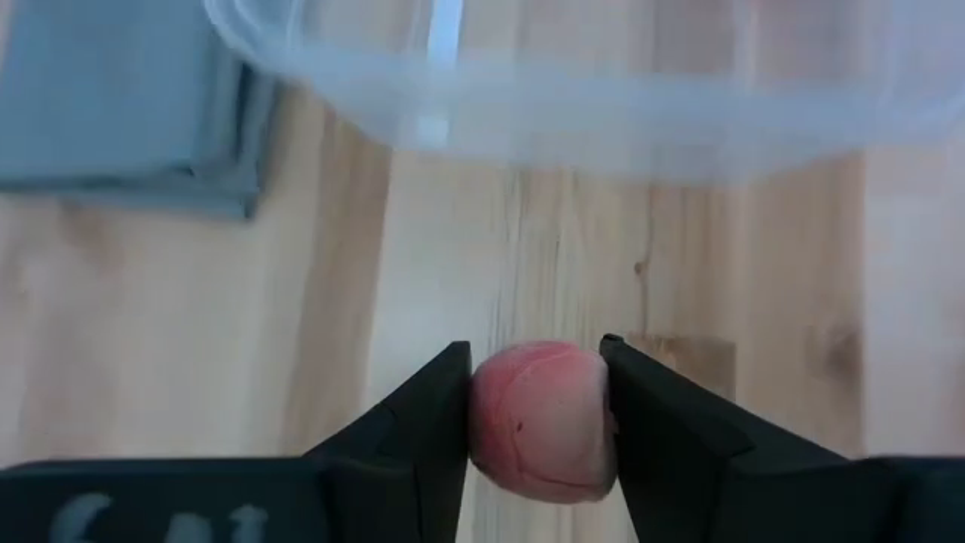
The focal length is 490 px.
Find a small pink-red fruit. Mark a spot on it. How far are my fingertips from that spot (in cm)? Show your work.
Where the fingertips would meet: pixel (532, 362), depth ≈ 11.0 cm
Small pink-red fruit: pixel (542, 418), depth ≈ 8.5 cm
Forward = object depth − fingertip depth = 8.5 − 11.0 = -2.5 cm
Right of the fingertips ≈ -0.1 cm
Down from the fingertips ≈ 0.5 cm
Straight-line distance = √(forward² + right² + down²) = √((-2.5)² + (-0.1)² + 0.5²) = 2.6 cm
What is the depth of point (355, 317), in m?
0.18
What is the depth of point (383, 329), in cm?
18.1
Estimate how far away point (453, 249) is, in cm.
18.4
